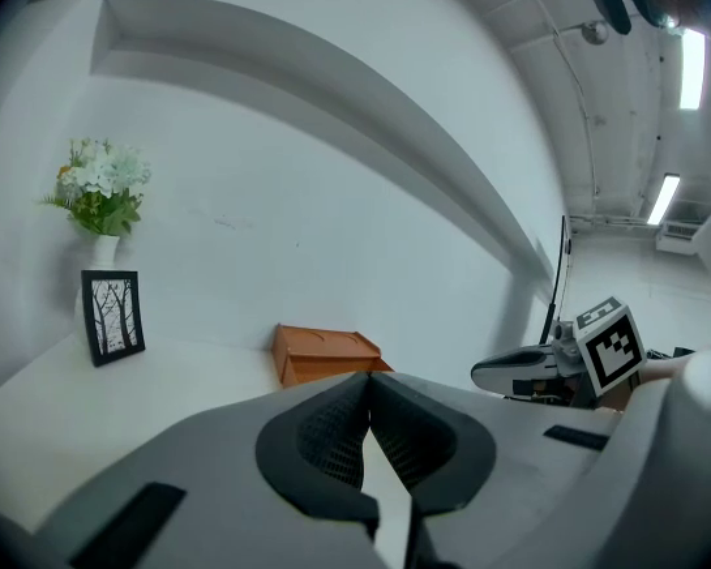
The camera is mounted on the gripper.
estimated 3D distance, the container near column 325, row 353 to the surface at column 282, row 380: 11.6 centimetres
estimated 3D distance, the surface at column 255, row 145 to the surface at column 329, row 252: 35.7 centimetres
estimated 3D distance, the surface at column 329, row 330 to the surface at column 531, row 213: 150.0 centimetres
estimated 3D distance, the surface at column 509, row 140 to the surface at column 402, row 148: 79.4 centimetres
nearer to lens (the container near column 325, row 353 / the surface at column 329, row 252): the container near column 325, row 353
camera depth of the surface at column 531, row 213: 102.0 centimetres
